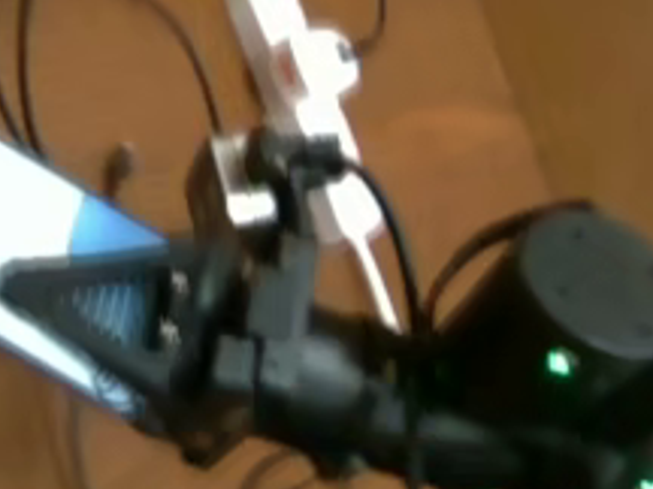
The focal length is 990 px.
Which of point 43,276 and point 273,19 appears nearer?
point 43,276

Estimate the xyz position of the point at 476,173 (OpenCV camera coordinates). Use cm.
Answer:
(13.4, -6.4, 99.3)

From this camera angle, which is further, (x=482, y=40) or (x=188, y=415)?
(x=482, y=40)

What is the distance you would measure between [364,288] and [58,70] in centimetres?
30.3

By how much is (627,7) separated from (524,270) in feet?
2.563

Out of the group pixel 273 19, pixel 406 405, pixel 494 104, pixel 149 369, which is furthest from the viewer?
pixel 494 104

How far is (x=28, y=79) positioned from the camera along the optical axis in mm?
583

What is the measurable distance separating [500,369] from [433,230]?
1.854ft

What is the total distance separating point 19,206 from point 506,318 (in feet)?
0.587

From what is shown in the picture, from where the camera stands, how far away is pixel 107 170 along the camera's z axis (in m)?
0.614

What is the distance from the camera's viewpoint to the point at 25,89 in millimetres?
578

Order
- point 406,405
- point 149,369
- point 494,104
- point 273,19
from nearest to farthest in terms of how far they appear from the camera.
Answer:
point 149,369, point 406,405, point 273,19, point 494,104

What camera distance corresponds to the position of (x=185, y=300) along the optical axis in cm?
35.3

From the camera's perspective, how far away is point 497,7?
110.5 centimetres

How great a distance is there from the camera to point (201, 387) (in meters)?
0.336

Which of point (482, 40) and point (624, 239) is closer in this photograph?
point (624, 239)

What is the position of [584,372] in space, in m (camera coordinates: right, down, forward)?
(0.078, 0.041, 0.328)

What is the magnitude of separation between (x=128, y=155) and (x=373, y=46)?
0.348 metres

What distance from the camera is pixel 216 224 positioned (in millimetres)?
394

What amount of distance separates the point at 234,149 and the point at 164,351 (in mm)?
100

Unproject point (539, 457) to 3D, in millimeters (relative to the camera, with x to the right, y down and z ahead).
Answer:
(75, 77, 373)

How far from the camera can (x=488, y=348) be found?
1.119 ft

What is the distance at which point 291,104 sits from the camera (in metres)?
0.739
